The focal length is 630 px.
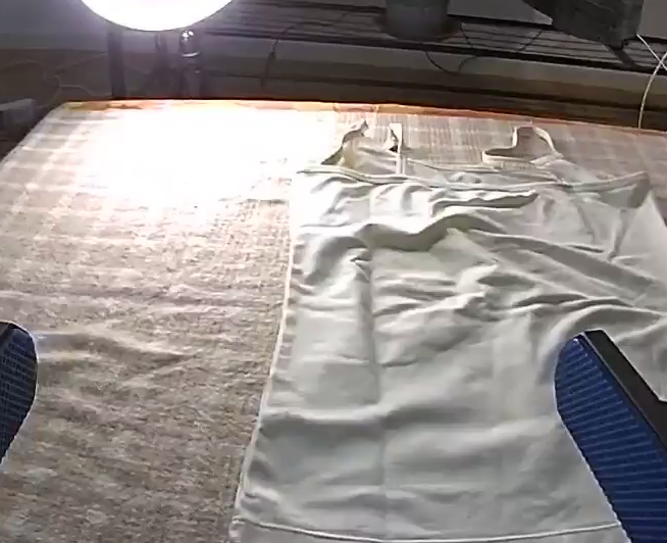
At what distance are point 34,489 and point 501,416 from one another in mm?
276

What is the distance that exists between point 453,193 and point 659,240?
194 millimetres

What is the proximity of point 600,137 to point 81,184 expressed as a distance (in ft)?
1.862

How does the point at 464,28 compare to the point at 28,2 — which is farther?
the point at 28,2

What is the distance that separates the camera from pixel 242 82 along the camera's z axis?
140.3 cm

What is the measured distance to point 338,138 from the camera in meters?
0.630

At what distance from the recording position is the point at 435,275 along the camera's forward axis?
467 millimetres

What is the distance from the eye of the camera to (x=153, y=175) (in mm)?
576

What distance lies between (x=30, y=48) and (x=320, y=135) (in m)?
1.363

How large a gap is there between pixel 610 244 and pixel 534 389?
0.624 feet

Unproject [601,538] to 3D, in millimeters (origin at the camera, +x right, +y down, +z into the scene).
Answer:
(146, 151, 301)

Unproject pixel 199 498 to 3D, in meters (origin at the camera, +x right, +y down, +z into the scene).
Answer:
(-0.070, 0.127, 0.324)

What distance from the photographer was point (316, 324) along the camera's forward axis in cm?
42.2

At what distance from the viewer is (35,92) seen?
4.437 feet

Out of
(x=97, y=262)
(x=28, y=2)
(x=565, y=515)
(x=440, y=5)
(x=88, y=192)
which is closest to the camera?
(x=565, y=515)

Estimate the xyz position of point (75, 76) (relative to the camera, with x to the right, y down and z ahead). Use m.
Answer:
(-0.646, -0.475, 1.422)

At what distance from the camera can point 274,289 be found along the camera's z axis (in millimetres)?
457

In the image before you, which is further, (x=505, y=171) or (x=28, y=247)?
(x=505, y=171)

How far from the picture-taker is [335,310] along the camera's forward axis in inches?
17.08

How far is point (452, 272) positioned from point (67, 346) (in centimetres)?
28.3

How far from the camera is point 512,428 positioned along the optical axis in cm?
36.1

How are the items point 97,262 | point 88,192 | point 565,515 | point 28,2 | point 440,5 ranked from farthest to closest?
point 28,2 > point 440,5 > point 88,192 > point 97,262 > point 565,515
